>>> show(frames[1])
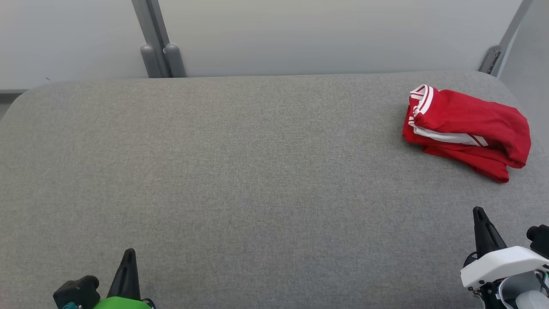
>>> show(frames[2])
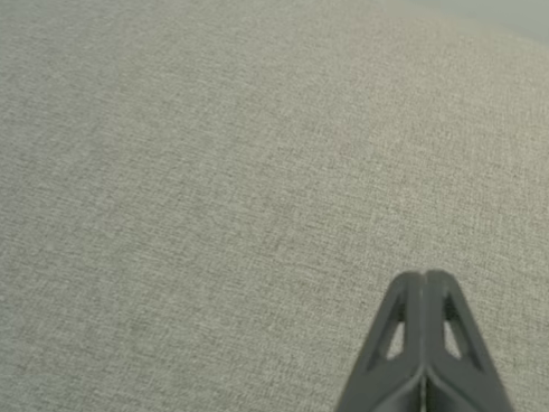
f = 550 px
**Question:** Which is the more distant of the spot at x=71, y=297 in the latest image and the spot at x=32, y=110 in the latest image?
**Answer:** Of the spot at x=71, y=297 in the latest image and the spot at x=32, y=110 in the latest image, the camera is farther from the spot at x=32, y=110 in the latest image.

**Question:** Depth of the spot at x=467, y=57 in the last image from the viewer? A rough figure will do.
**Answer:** The depth of the spot at x=467, y=57 in the last image is 357 mm.

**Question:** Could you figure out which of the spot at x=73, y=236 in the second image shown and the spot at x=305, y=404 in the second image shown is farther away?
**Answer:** Depth comparison of the spot at x=73, y=236 in the second image shown and the spot at x=305, y=404 in the second image shown: the farther is the spot at x=73, y=236 in the second image shown.

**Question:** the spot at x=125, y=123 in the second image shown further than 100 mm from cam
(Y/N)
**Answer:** Y

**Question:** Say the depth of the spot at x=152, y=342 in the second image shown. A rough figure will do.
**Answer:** The scene depth at the spot at x=152, y=342 in the second image shown is 195 mm.

